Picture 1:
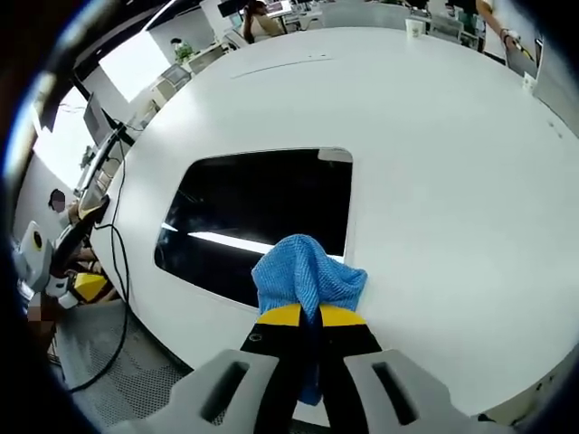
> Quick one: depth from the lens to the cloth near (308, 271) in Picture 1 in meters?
around 0.108 m
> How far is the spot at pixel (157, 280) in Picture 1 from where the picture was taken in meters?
around 0.178 m
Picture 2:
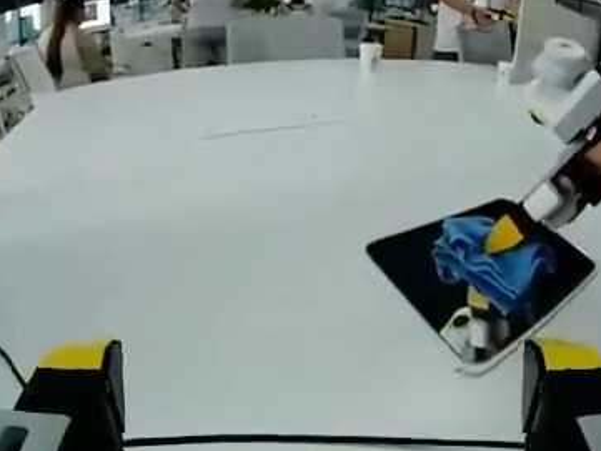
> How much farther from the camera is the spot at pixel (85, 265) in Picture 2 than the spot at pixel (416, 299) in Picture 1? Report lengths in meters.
0.206 m
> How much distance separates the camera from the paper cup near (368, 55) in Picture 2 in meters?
around 1.023 m
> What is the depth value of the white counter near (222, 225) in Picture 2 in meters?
around 0.379 m
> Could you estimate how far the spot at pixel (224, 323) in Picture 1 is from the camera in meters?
around 0.142 m
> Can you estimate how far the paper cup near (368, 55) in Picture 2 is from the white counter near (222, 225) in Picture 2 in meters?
around 0.895 m
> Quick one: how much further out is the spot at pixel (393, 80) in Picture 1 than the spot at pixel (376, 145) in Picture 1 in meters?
around 0.056 m
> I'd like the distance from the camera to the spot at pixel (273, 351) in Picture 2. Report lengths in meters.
around 0.252 m
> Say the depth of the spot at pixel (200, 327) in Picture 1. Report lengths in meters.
around 0.144 m
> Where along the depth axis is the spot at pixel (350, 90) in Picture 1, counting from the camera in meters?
around 0.236 m
